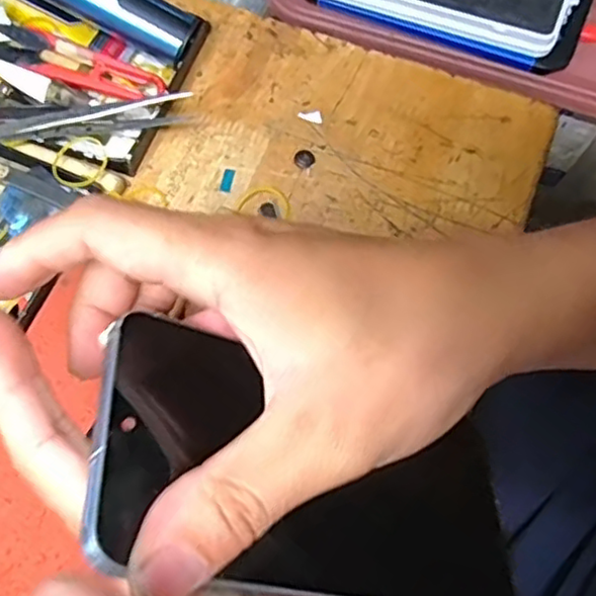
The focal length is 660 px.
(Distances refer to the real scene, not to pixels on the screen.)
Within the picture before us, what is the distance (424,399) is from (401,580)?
0.070 meters

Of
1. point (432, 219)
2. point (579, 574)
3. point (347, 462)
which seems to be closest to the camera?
point (347, 462)

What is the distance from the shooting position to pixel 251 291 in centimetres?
18.3

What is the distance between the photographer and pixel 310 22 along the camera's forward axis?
0.432 meters

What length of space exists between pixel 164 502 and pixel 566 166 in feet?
1.360

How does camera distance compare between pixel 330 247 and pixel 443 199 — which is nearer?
pixel 330 247

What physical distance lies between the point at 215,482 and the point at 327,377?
40 millimetres

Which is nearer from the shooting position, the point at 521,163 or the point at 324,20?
the point at 521,163

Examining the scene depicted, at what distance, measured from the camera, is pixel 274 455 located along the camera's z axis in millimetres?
174

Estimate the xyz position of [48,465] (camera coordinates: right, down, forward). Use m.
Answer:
(-0.071, 0.047, 0.184)

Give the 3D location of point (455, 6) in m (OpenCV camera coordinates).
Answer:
(0.093, -0.173, 0.398)

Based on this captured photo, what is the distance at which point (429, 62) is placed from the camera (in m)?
0.428

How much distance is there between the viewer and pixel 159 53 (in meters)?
0.356

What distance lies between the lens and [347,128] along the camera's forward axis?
36.5 cm

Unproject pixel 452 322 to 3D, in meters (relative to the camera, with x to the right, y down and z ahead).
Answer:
(0.042, 0.006, 0.184)

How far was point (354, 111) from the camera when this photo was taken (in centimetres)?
36.9

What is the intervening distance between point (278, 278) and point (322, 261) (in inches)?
0.53

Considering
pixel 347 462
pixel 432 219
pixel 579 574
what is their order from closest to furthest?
pixel 347 462
pixel 432 219
pixel 579 574

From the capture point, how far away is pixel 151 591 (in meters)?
0.160

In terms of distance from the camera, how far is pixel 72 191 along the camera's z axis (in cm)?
33.7

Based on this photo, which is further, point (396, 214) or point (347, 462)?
point (396, 214)
